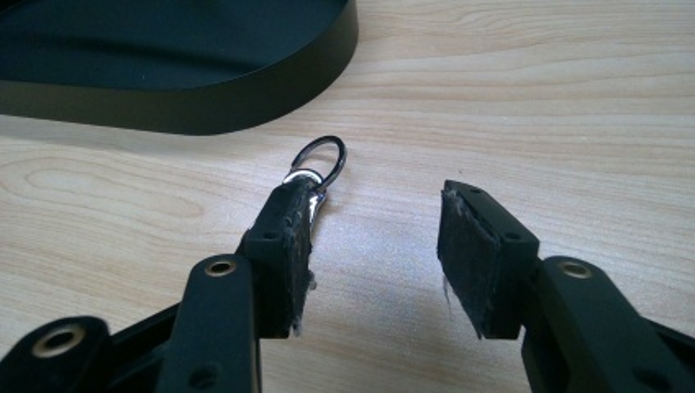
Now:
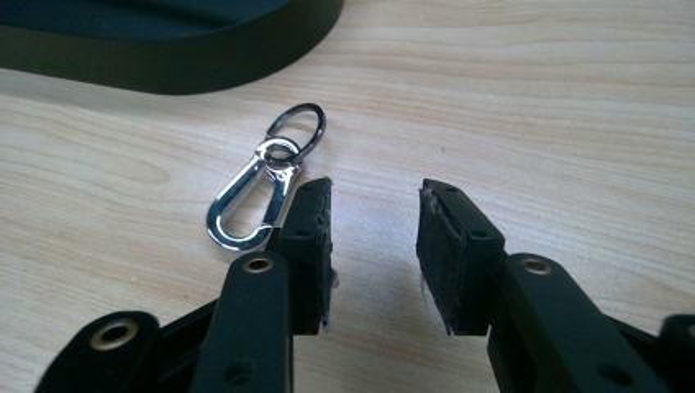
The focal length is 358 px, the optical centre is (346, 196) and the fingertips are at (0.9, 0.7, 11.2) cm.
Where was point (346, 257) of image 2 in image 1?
[371, 280]
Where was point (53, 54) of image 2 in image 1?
[100, 106]
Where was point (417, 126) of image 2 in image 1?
[434, 151]
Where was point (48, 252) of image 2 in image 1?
[98, 285]
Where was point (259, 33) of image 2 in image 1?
[281, 75]
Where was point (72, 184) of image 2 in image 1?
[117, 221]
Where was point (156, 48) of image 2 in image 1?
[190, 94]
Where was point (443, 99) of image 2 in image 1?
[458, 123]
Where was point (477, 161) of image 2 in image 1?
[495, 181]
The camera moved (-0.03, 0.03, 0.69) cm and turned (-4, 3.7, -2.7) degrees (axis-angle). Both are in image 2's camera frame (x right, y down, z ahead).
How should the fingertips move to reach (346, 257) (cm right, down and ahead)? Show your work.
Match in image 1: (371, 280)
Lens distortion: small
With the camera's turn undone = (371, 280) rotated by (4, -3.7, 2.7) degrees = (344, 254)
Parallax in y = 254 − 257 = -3 px, too small to triangulate
Depth ≈ 12.4 cm
Right of the camera = (x − centre x) × depth / focal length = (346 − 346) × 12.4 / 358 = 0.0 cm
Down from the camera = (y − centre y) × depth / focal length = (257 − 196) × 12.4 / 358 = 2.1 cm
From the fingertips = (right, down, depth) − fingertips = (0.0, 2.1, 12.4) − (0.9, 0.7, 11.2) = (-0.9, 1.4, 1.2) cm
Between the fingers? maybe
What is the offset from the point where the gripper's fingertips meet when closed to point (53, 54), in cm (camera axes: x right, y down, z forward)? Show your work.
Match in image 1: (100, 106)
Lens distortion: small
With the camera's turn undone = (100, 106) rotated by (4, -3.7, 2.7) degrees = (64, 61)
Parallax in x = 64 − 53 = 11 px
Pixels from centre = 64 − 346 = -282 px
Depth = (focal length × move right − pixels from centre × move ahead) / parallax = (358 × (-0.03) − (-282) × 0.69) / 11 = (-10.74 − (-194.58)) / 11 = 183.84 / 11 = 16.7 cm
Right of the camera ≈ -13.9 cm
Down from the camera ≈ -6.7 cm
From the fingertips = (right, down, depth) − fingertips = (-13.9, -6.7, 16.7) − (0.9, 0.7, 11.2) = (-14.8, -7.4, 5.5) cm
Between the fingers? no
